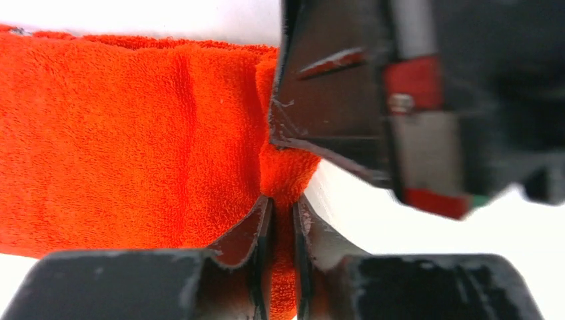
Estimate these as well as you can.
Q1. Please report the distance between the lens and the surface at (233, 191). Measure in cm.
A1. 14.3

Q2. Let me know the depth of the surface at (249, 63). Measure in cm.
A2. 13.1

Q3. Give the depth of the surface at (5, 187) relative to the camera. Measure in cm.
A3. 15.6

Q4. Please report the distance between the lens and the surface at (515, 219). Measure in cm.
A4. 14.3

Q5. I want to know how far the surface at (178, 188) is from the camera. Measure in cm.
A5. 14.7

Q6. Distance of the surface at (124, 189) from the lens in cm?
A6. 15.0

